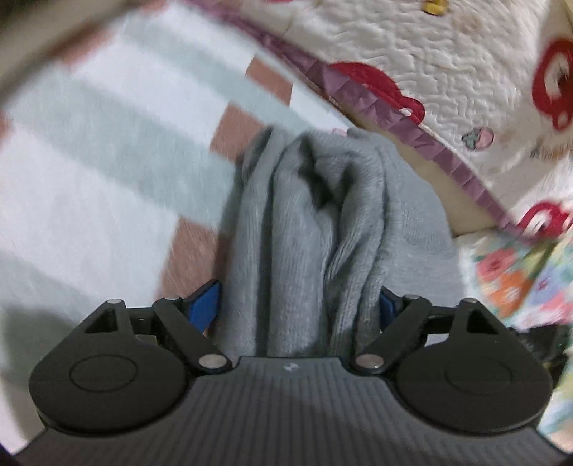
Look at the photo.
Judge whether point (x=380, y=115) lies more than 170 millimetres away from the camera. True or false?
true
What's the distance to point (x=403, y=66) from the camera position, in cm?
34.5
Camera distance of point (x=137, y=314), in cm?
8.3
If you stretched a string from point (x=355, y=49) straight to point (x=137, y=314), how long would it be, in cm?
42.2
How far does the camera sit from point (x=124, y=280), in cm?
12.0
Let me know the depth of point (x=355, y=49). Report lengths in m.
0.335
